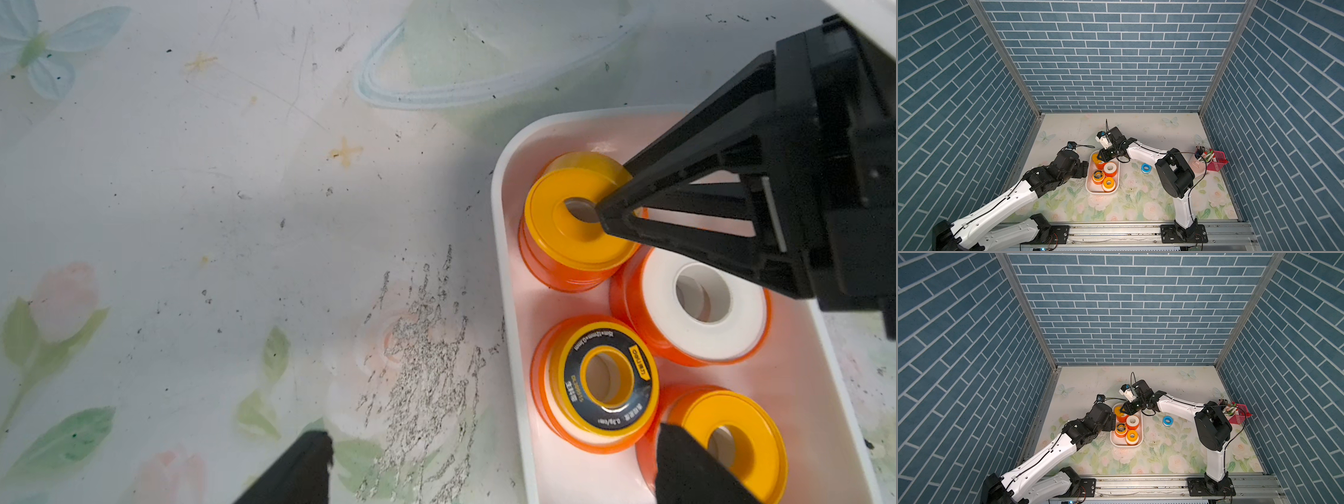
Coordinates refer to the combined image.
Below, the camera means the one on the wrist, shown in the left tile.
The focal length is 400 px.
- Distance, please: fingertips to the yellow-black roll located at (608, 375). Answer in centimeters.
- 15.2 centimeters
